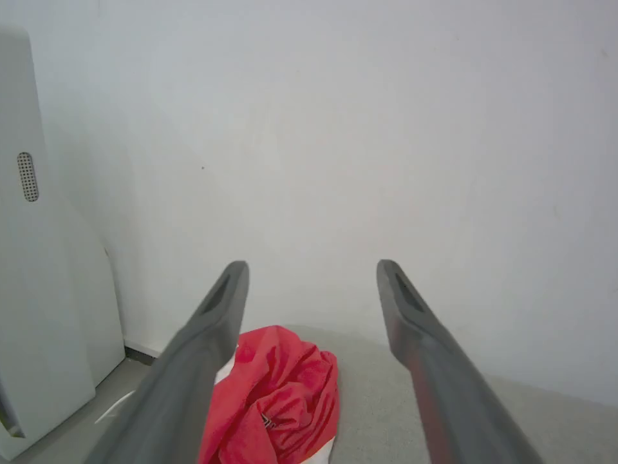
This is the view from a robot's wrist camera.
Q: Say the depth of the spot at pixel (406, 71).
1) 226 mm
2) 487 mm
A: 2
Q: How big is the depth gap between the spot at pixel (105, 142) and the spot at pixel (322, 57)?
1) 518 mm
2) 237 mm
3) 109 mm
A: 2
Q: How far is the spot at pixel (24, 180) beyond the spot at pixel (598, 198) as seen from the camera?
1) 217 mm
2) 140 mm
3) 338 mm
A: 2
